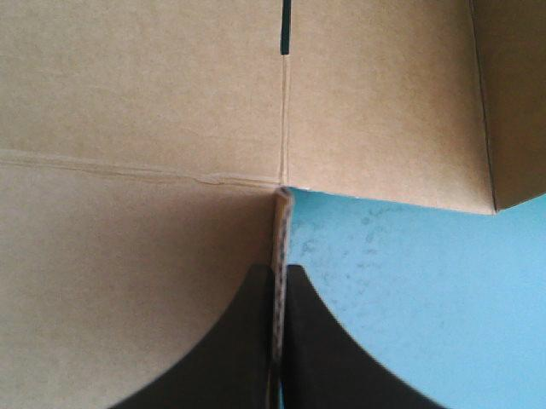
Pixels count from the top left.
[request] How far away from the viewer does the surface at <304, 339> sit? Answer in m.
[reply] 0.081 meters.
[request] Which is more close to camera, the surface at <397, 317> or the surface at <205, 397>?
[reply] The surface at <205, 397>.
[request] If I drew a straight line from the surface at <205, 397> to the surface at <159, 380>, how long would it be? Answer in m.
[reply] 0.010 meters.
